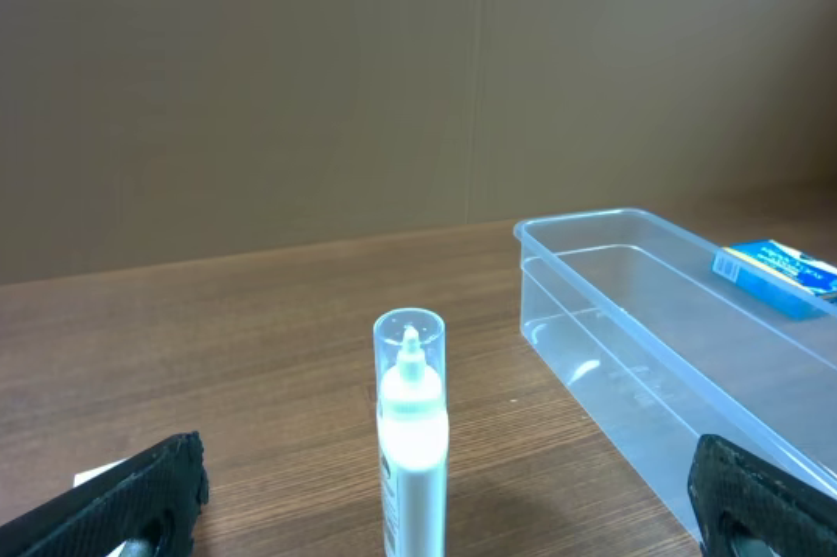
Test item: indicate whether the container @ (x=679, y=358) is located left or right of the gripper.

right

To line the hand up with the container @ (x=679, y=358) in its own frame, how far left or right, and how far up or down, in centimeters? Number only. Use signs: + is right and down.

(11.3, 7.2)

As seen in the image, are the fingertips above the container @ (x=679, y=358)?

no

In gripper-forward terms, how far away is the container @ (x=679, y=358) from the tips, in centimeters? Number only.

13.7

